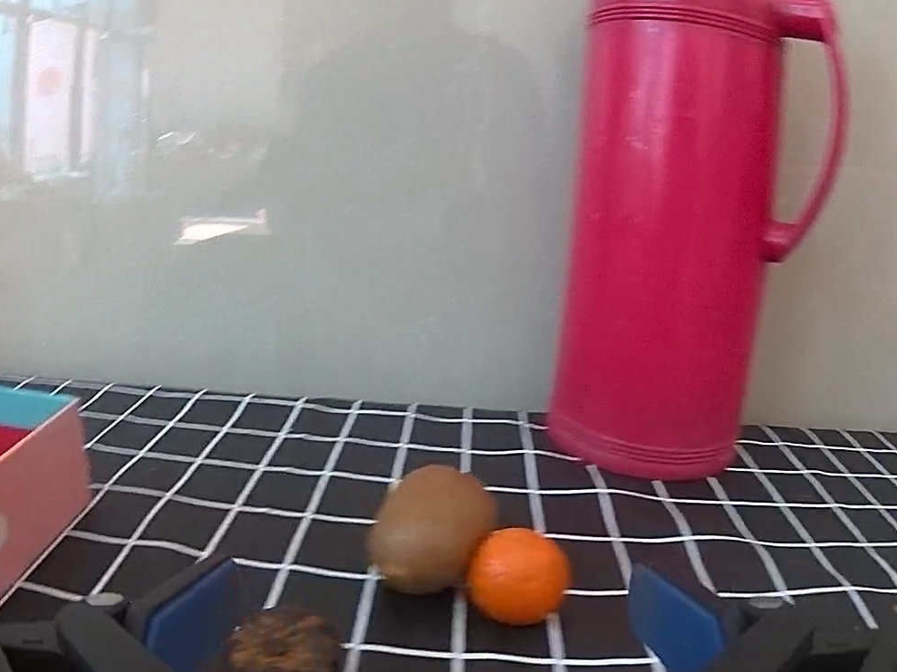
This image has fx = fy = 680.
**Question:** When painting this scene from back to front, would the dark wrinkled fruit near x=279, y=654 be painted after the tall pink thermos?
**Answer:** Yes

**Question:** If someone behind the camera can't find the dark wrinkled fruit near x=279, y=654, should I say check to the left or right of the orange near x=517, y=573?
**Answer:** Left

**Question:** If the picture were rotated 90 degrees to the left, would the dark wrinkled fruit near x=279, y=654 sit below or above the kiwi?
**Answer:** Below

**Question:** If one arm comes in from the left edge of the photo and another from the right, which arm is nearer to the tall pink thermos, left or right?
**Answer:** Right

**Question:** Which direction, left or right, in the image should the orange near x=517, y=573 be carried to place it onto the tall pink thermos?
**Answer:** Right

**Question:** A helper must lay a rope straight from the camera to one object. Which requires the longest rope, the dark wrinkled fruit near x=279, y=654 or the tall pink thermos?
**Answer:** The tall pink thermos

